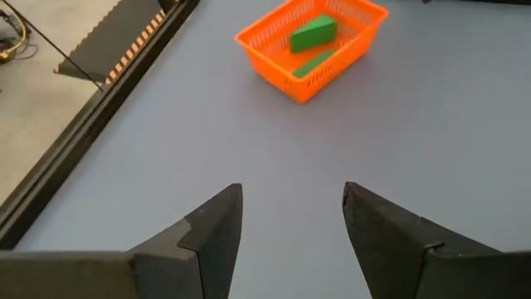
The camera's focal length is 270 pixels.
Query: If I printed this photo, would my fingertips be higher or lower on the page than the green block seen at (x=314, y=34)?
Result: lower
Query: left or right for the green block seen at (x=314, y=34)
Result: right
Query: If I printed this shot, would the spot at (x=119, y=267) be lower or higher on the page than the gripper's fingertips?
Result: lower
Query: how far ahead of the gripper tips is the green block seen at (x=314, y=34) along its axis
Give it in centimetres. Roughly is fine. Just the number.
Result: 28
